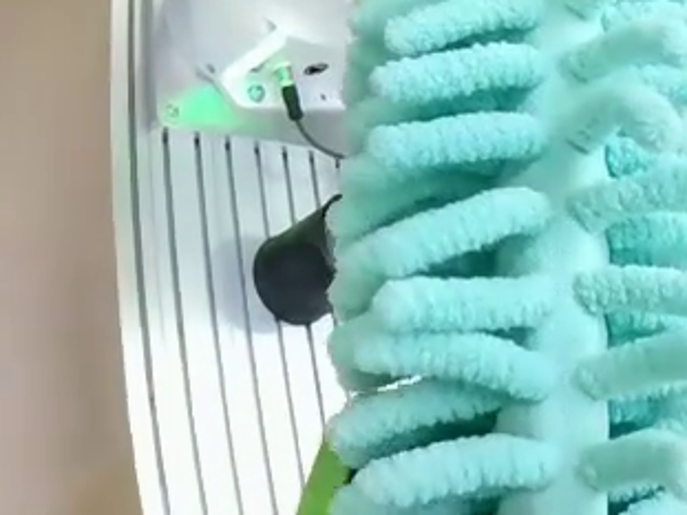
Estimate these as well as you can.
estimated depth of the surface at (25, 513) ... 36.6 cm
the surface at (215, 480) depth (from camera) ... 59.9 cm
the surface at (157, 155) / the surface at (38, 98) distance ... 21.3 cm
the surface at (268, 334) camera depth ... 68.1 cm
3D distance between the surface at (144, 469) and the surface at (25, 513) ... 20.1 cm
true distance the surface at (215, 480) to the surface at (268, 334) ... 13.9 cm
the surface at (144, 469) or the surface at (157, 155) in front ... The surface at (144, 469)
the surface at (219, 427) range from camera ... 61.8 cm
